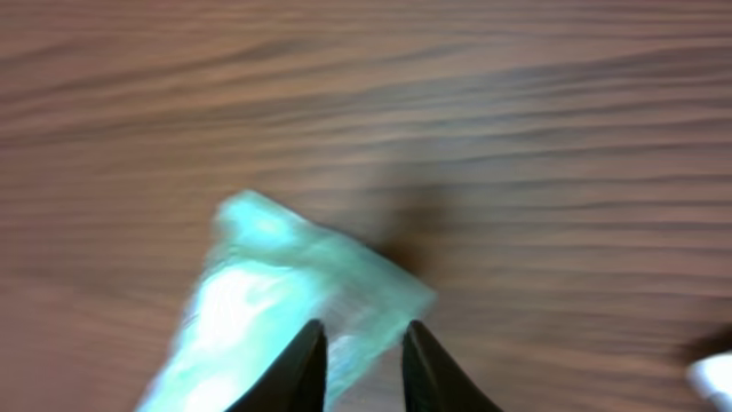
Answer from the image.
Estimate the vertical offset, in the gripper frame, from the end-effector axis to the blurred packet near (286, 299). 3.2 centimeters down
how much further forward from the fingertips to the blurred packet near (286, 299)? approximately 5.6 centimeters
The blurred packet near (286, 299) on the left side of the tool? yes
